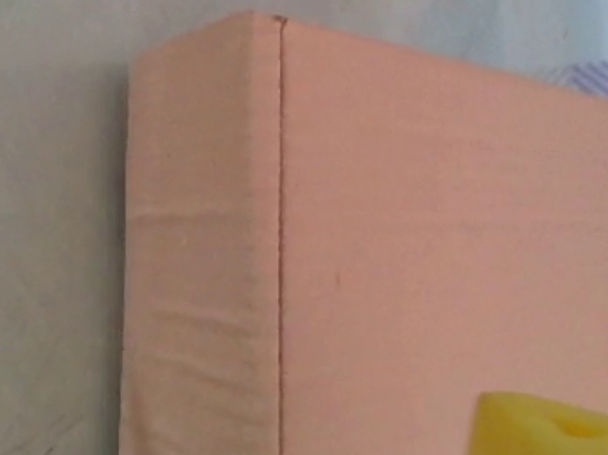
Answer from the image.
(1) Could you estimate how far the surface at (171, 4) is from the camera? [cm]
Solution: 15.5 cm.
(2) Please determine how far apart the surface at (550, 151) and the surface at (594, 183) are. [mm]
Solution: 25 mm.
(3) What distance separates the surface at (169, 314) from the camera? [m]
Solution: 0.120 m.
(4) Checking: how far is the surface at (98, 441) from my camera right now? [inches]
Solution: 5.3 in.
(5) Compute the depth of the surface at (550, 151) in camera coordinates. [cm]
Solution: 17.3 cm.
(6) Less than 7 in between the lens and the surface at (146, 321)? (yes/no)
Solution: Yes.
